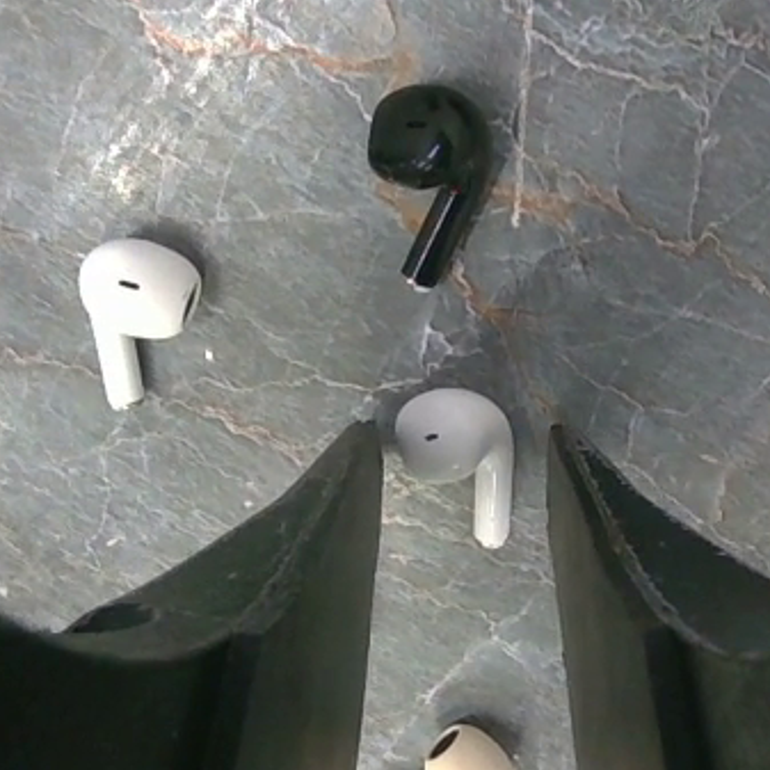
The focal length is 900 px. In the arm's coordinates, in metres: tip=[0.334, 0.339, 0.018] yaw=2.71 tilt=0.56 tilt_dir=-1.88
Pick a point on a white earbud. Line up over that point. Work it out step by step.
White earbud: pixel (451, 430)
Where the gripper would land: (463, 448)
Gap right in the image ≈ -0.002 m
Gap up in the image ≈ 0.004 m
Image right, in the arm's axes = (cos(yaw), sin(yaw)) = (cos(2.71), sin(2.71)) = (-0.908, 0.418)
Image up, in the arm's axes = (-sin(yaw), cos(yaw)) = (-0.418, -0.908)
Move = gap right × image right + gap up × image up = -0.002 × (-0.908, 0.418) + 0.004 × (-0.418, -0.908) = (0.000, -0.004) m
Target = tip + move = (0.334, 0.339) + (0.000, -0.004) = (0.334, 0.335) m
Distance to move = √(0.000² + (-0.004)²) = 0.004 m
Lined up before moving (within 0.02 m)? 0.004 < 0.02, so yes
